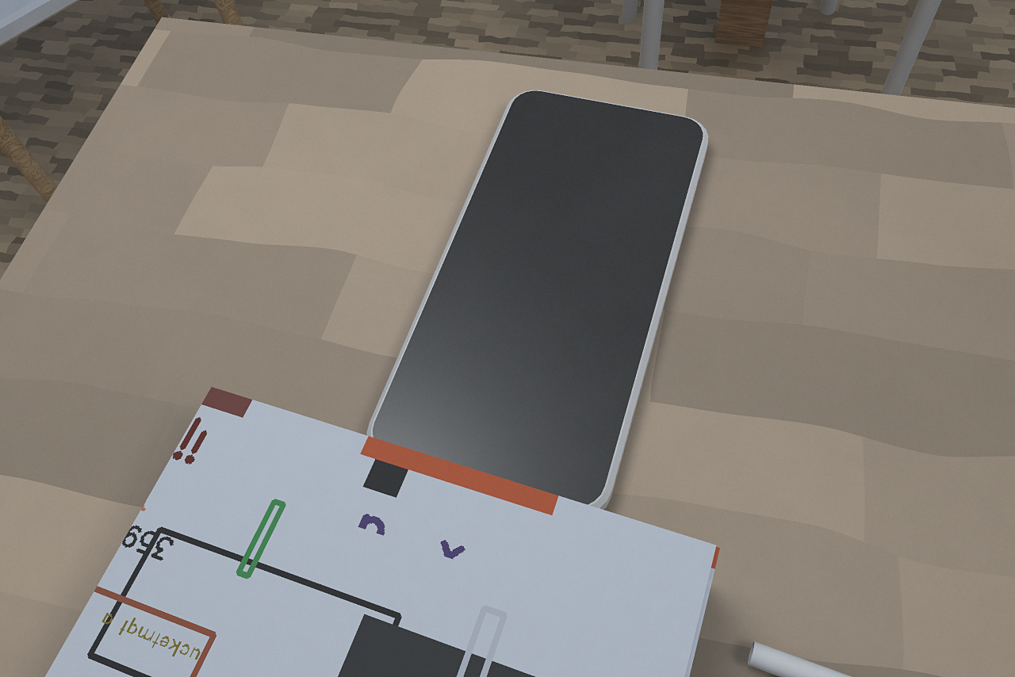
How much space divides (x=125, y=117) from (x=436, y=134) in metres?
0.120

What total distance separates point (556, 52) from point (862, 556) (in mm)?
1555

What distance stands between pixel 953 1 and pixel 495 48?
88.5cm

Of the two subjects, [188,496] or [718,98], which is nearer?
[188,496]

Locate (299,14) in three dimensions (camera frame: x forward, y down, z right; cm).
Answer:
(176.4, -66.7, -42.9)

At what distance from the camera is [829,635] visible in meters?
0.215

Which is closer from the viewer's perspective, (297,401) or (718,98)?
(297,401)

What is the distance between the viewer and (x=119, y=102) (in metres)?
0.328

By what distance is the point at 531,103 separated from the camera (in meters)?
0.301

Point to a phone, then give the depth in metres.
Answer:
[549,296], 0.261 metres

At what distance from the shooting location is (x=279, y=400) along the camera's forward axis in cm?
25.9

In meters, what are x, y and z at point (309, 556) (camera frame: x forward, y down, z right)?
(0.202, 0.051, -0.047)

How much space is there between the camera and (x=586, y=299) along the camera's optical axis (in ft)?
0.851

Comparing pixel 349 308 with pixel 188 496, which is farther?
pixel 349 308

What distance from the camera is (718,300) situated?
265 mm

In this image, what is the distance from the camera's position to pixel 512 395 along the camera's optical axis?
24.5cm

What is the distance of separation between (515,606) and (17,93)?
6.179ft

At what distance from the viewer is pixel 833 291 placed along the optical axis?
26.4 cm
